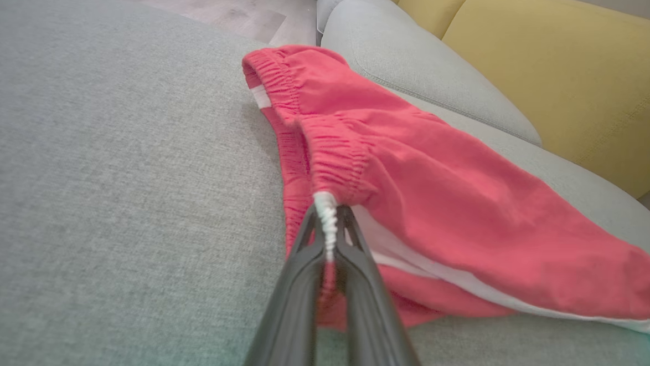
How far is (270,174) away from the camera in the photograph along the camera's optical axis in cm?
16.2

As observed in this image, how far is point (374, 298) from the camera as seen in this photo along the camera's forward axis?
6.5cm

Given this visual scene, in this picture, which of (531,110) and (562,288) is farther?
(531,110)

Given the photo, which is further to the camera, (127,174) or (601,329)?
(601,329)

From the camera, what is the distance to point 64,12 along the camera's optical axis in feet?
0.78

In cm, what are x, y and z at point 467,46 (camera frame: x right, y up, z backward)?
(64.5, 62.1, -122.1)

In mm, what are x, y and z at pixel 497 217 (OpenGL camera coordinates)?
(95, -19, -147)

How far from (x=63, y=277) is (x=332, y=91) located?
156mm

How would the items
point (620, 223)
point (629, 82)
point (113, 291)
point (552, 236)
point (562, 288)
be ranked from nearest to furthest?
point (113, 291) < point (562, 288) < point (552, 236) < point (620, 223) < point (629, 82)

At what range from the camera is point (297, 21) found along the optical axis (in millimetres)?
2060

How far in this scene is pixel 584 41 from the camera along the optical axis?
2.283 ft

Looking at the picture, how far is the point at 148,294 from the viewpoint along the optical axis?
4.01 inches

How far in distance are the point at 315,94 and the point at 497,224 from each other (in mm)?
130

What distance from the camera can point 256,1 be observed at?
6.839ft

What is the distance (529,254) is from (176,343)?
190mm

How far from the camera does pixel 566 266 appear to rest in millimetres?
162

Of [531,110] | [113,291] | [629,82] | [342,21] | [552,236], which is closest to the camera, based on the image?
[113,291]

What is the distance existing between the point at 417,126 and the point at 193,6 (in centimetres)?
185.8

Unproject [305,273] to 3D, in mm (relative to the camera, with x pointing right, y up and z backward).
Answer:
(-5, -24, -72)

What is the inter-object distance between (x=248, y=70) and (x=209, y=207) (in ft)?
0.36

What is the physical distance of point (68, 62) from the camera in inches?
7.01

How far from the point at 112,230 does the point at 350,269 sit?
10.4 cm

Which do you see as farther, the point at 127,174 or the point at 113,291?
the point at 127,174
